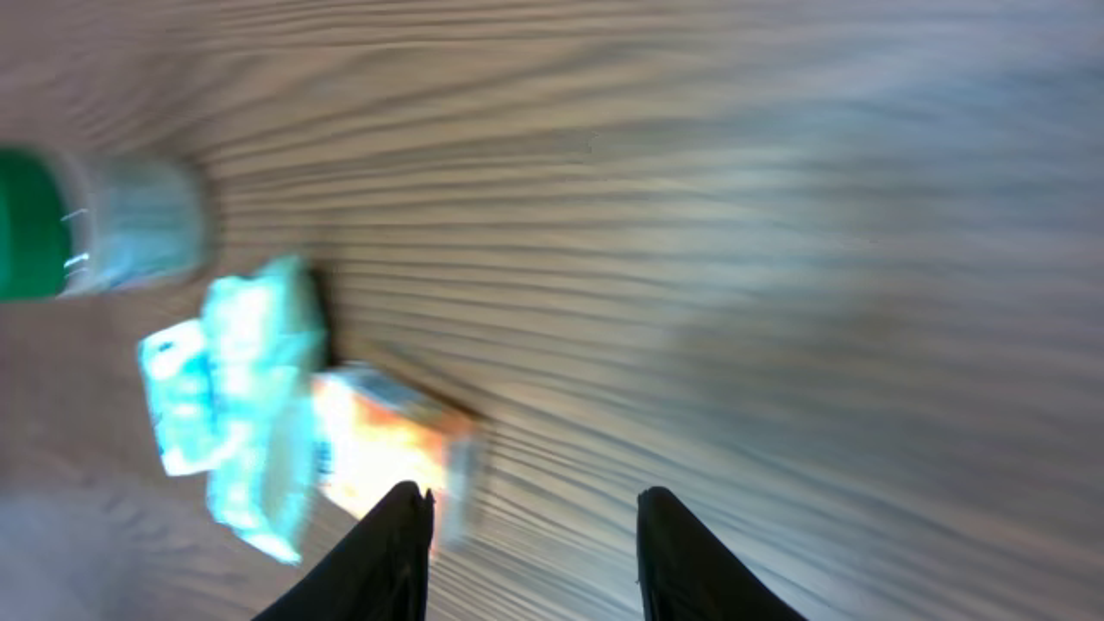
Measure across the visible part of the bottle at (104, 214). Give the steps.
True size ≈ 6.0 cm
Opposite edges: (104, 157), (104, 292)
Apparent size = 292 - 157 = 135 px
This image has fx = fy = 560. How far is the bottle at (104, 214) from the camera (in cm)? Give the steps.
Depth = focal length × true size / apparent size = 560 × 6.0 / 135 = 24.9 cm
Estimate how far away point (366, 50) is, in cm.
22.6
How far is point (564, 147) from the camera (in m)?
0.190
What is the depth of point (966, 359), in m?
0.143
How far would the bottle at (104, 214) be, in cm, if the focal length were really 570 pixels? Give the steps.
Depth = focal length × true size / apparent size = 570 × 6.0 / 135 = 25.3 cm
